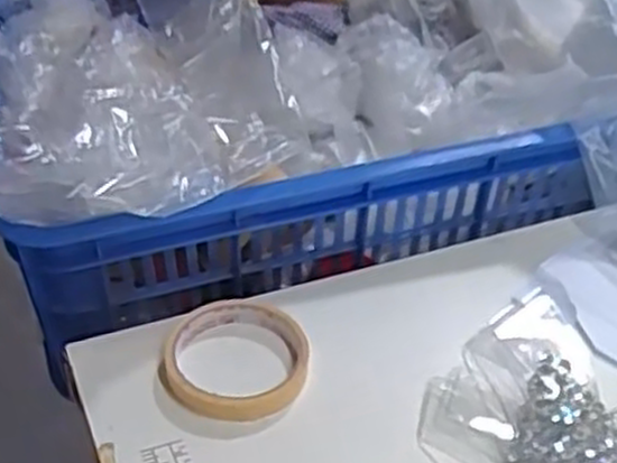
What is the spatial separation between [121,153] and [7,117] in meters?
0.075

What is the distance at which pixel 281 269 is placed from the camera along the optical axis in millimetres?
643

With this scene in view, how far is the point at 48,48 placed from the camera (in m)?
0.753

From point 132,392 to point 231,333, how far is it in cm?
7.7

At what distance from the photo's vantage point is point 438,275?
0.622m

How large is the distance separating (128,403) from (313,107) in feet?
0.944

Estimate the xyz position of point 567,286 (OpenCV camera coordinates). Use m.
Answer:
(0.173, 0.039, 0.609)

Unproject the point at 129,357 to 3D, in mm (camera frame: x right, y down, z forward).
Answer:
(-115, 80, 549)

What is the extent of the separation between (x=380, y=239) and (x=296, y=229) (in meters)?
0.067

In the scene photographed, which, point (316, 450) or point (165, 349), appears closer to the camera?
point (316, 450)

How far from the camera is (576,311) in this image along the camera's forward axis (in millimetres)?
588

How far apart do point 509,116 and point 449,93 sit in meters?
0.061

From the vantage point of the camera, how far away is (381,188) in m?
0.622

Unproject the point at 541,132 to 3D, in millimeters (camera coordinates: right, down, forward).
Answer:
(162, -66, 651)

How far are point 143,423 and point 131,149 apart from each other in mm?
164

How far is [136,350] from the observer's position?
1.812 ft

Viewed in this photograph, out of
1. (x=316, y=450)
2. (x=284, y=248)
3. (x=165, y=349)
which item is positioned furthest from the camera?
(x=284, y=248)

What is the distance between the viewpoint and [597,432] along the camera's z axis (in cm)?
46.6

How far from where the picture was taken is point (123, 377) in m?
0.538

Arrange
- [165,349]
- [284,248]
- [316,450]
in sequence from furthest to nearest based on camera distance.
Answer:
[284,248] > [165,349] > [316,450]

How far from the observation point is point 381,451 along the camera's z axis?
0.498 metres

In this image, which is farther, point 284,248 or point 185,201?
point 284,248
